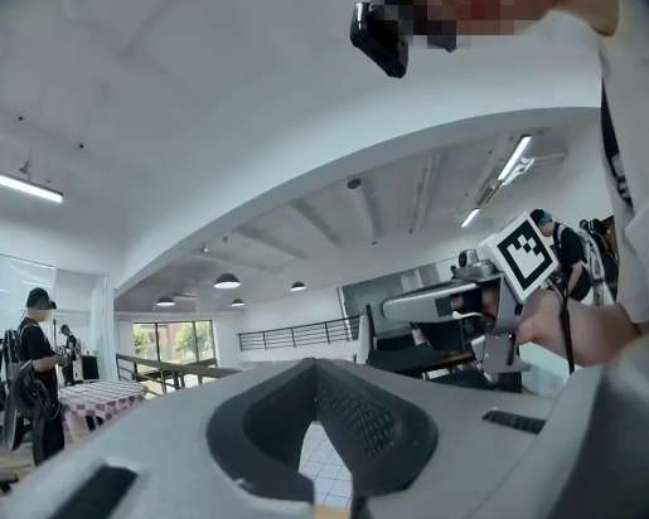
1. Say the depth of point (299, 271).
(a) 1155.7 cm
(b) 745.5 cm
b
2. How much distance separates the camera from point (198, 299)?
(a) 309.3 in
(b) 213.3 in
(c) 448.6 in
b
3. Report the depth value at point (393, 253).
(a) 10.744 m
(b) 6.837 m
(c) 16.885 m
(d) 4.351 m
b
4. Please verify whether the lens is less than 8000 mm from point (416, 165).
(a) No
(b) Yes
b
